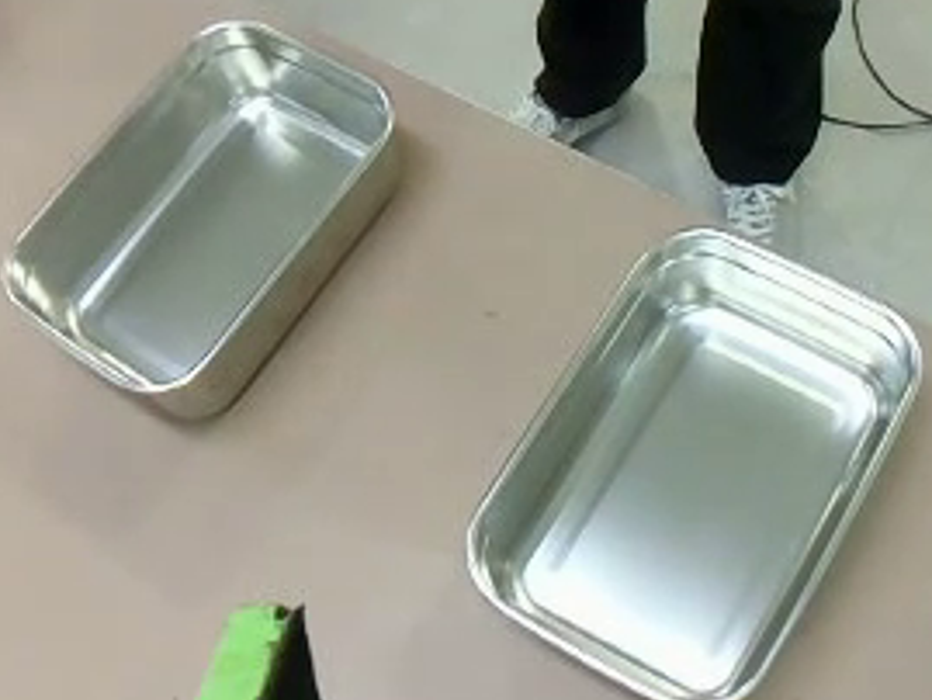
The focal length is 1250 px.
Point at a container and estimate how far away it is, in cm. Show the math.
Position in the image: (663, 528)
Edges: (563, 382), (836, 546)
Span in the image = sqrt((836 - 563)**2 + (546 - 382)**2) = 318 px
Real span ~ 13.4 cm
Distance from the camera = focal length * real span / span in the image = 1250 * 13.4 / 318 = 52.7 cm
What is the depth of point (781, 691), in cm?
49.6
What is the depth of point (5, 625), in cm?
52.6
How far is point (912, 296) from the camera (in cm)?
158.0
